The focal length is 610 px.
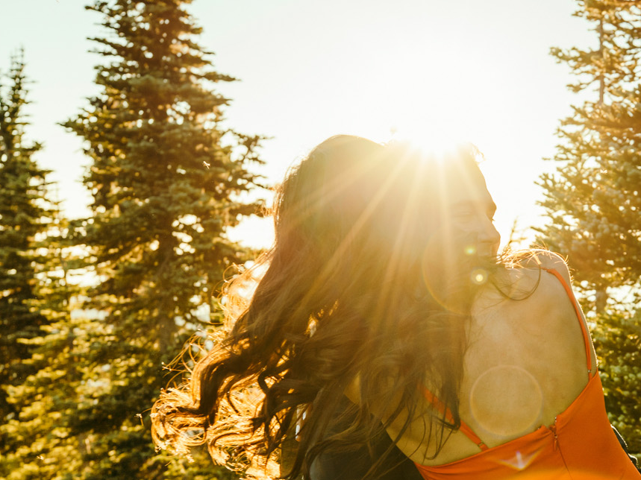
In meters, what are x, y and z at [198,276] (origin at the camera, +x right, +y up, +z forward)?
(-2.21, -0.80, 13.06)

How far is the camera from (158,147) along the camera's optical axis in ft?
45.9

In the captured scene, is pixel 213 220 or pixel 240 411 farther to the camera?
pixel 213 220

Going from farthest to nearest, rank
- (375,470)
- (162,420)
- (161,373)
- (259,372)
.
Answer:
(161,373) > (162,420) > (259,372) > (375,470)

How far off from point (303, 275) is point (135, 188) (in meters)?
12.5

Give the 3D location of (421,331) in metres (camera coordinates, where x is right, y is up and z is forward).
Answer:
(0.26, -0.23, 1.55)

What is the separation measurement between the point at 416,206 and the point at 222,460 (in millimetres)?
1160

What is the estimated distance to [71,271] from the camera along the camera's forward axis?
13.7 metres

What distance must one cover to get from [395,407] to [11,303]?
28355 millimetres

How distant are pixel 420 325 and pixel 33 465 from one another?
1872 centimetres

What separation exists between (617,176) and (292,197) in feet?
25.2

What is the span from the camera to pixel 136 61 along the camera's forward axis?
51.8ft

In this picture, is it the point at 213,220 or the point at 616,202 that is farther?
the point at 213,220

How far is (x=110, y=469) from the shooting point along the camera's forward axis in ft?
41.2

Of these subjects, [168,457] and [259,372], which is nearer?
[259,372]

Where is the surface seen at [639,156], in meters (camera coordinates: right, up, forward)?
(4.46, 1.23, 8.01)

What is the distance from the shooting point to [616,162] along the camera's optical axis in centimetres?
822

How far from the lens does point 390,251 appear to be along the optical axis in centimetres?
165

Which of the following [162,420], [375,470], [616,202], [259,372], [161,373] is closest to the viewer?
[375,470]

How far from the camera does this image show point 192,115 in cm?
1504

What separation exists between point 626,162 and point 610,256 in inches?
54.7

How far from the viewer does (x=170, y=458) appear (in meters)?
12.5

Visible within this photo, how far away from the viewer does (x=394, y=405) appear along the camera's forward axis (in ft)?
4.97
